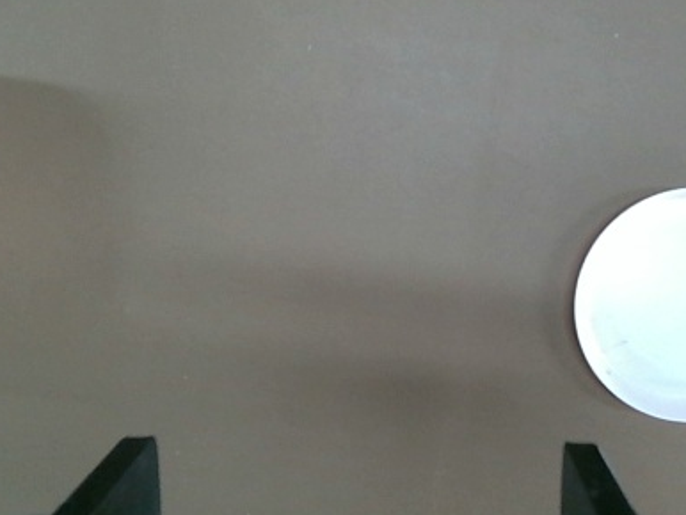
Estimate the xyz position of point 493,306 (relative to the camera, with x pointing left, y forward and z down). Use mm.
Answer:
(-121, 548, 39)

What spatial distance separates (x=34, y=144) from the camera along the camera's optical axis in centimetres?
57.5

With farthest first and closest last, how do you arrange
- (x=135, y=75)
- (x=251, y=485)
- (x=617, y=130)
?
1. (x=251, y=485)
2. (x=135, y=75)
3. (x=617, y=130)

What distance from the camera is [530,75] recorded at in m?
0.518

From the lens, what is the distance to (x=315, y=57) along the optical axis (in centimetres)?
53.7

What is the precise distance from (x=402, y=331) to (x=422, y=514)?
15.5cm

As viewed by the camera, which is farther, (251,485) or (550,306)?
(251,485)

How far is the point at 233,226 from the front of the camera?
565 mm

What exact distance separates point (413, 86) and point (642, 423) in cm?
33.0

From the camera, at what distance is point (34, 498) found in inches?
24.40

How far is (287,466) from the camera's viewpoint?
0.588m

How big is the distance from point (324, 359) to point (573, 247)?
22.0 centimetres

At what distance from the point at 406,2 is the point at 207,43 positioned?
16.1cm

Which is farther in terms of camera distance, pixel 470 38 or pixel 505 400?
pixel 505 400

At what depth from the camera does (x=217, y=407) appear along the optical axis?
58.9cm

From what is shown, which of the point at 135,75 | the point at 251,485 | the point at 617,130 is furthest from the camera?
the point at 251,485

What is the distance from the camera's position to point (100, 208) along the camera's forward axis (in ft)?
1.891

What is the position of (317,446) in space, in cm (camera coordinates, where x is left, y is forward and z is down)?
(2.0, 58.3, 15.5)

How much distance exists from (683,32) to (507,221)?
200 millimetres

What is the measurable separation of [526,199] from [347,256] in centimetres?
15.0

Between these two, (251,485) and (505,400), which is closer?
(505,400)

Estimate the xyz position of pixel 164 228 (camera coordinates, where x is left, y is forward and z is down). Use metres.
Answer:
(0.143, 0.572, -0.025)

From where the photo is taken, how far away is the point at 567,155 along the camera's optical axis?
0.523 m
